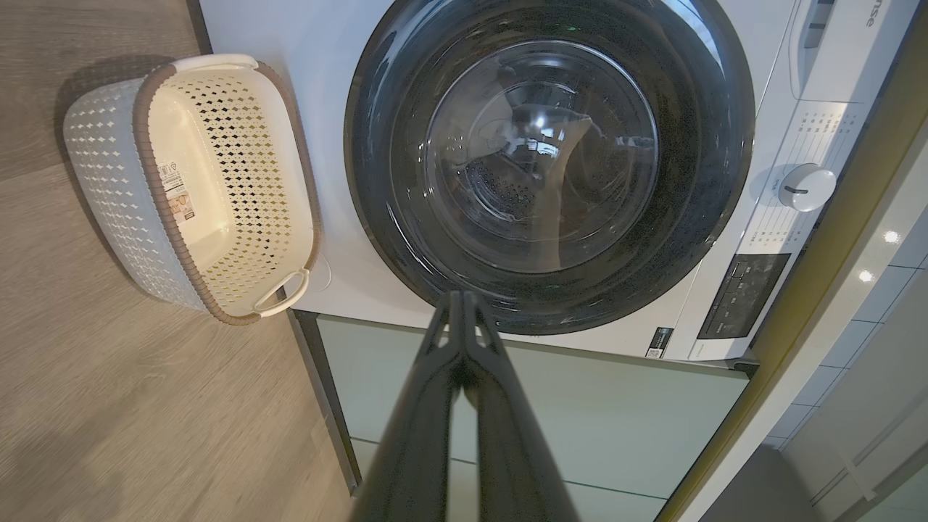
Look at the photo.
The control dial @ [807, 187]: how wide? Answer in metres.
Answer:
I'd estimate 0.057 m.
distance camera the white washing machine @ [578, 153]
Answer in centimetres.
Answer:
Estimated at 45.6 cm.
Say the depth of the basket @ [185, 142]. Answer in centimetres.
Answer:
The basket @ [185, 142] sits about 47.8 cm away.
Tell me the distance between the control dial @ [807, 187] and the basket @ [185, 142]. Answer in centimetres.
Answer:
Best guess: 81.0 cm.
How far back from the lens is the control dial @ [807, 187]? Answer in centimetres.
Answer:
42.4 cm, roughly.
